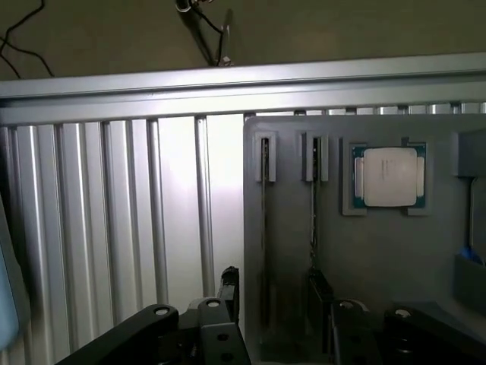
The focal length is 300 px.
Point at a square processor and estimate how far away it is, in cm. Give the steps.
Location: (389, 174)
Opposite edges: (353, 176), (424, 176)
Apparent size = 424 - 353 = 71 px
Real size: about 5.0 cm
Distance from the camera = focal length * real size / apparent size = 300 * 5.0 / 71 = 21.1 cm
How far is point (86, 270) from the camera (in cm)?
24.8
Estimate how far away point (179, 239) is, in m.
0.243
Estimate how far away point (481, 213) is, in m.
0.205
